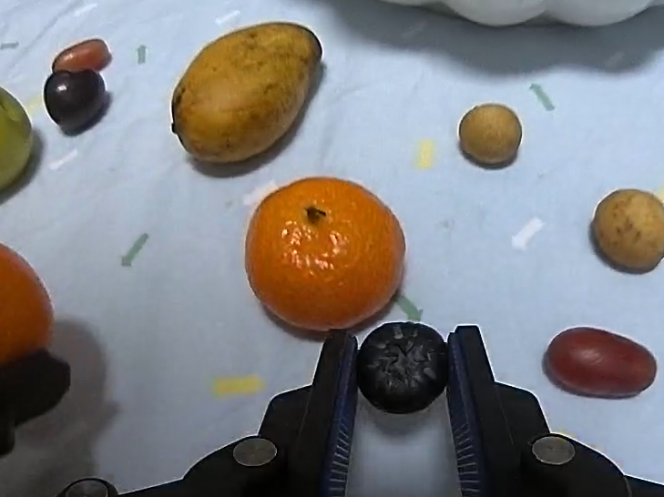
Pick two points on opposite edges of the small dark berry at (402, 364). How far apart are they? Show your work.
Real span: about 2.1 cm
Opposite edges: (402, 322), (402, 414)
Apparent span = 414 - 322 = 92 px
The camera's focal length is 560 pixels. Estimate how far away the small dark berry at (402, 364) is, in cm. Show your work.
Distance = focal length * real span / apparent span = 560 * 2.1 / 92 = 12.8 cm
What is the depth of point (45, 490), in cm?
13.1
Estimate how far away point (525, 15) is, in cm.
22.3
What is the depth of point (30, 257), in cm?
18.3
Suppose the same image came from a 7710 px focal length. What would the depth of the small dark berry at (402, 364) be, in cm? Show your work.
Distance = focal length * real span / apparent span = 7710 * 2.1 / 92 = 176.0 cm
